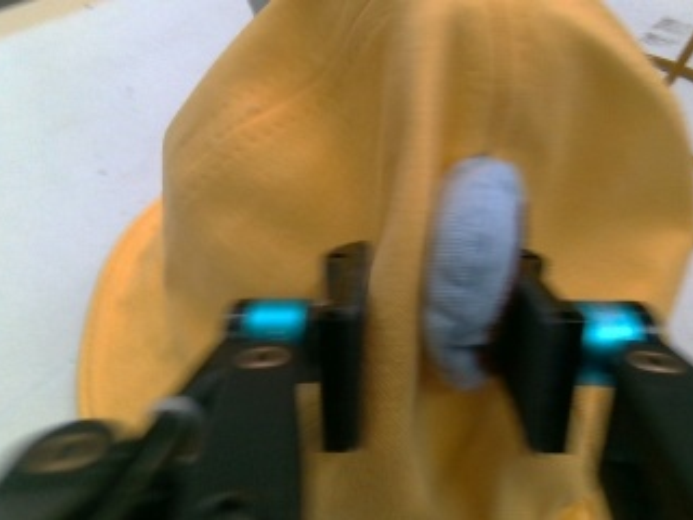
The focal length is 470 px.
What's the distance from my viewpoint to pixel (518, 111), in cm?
9.4 cm.
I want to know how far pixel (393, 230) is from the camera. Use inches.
3.4 in.
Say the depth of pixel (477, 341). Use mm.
88 mm.
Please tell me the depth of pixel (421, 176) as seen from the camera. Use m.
0.086 m.
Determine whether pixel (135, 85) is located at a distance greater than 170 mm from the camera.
Yes.
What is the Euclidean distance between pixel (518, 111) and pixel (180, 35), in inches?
10.4 in.
